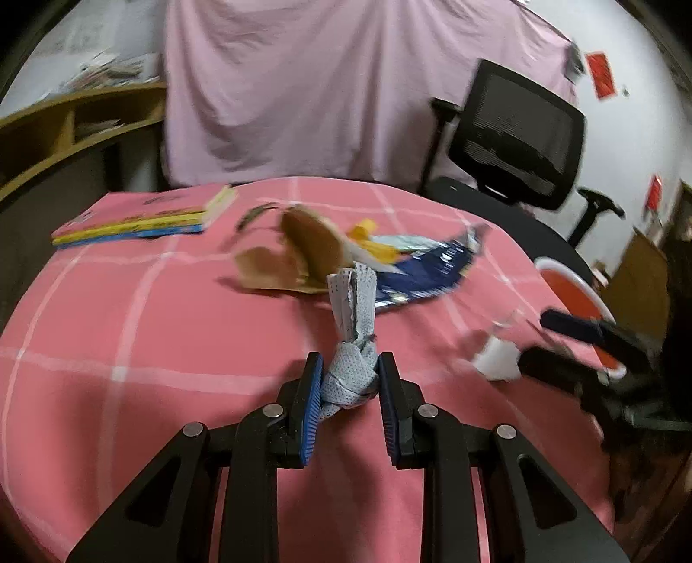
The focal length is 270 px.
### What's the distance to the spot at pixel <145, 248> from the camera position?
170 millimeters from the camera.

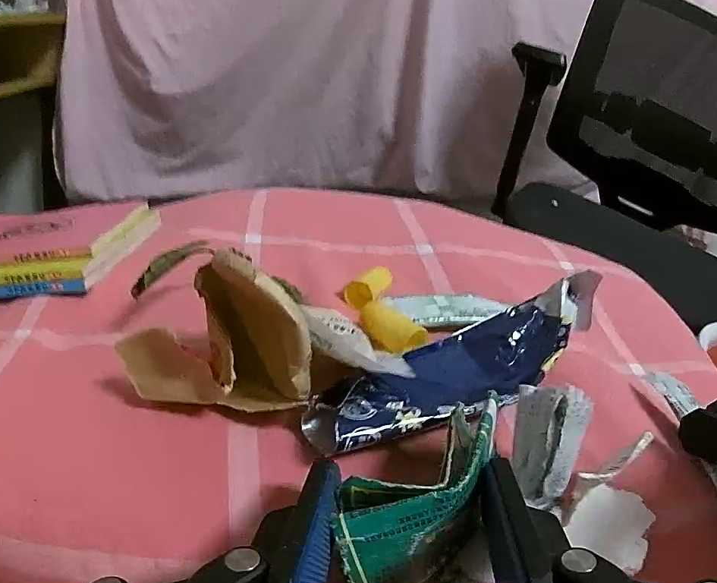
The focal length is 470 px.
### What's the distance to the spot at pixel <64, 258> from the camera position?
203 millimeters from the camera.

